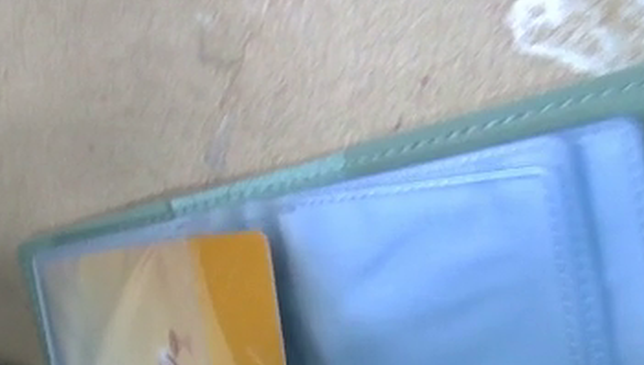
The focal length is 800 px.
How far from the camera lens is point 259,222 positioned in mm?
151

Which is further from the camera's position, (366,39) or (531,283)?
(366,39)

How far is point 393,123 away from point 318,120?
16 millimetres

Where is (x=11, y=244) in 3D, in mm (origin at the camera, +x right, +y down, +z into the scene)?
(-82, 16, 206)

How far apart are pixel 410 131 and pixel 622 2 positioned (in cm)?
3.8

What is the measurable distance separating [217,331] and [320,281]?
0.023m

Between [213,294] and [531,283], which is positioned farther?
[213,294]

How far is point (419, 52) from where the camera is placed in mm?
141

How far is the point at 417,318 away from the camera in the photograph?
132mm

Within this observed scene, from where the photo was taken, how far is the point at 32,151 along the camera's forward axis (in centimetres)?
19.9

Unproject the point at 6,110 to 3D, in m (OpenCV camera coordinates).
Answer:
(-0.081, -0.018, 0.204)

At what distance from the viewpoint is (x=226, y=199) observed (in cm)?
16.4

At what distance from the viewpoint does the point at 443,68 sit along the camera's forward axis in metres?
0.139

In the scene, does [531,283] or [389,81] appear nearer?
[531,283]

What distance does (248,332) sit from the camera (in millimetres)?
145

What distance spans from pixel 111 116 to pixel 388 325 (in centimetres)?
8.6

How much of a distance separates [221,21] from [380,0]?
3.6cm

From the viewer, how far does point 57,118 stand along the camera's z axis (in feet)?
0.634

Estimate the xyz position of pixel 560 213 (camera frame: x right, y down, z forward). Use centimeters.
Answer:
(3.5, 0.5, 12.0)

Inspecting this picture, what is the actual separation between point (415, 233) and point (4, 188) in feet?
0.407

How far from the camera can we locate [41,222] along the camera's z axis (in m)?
0.198
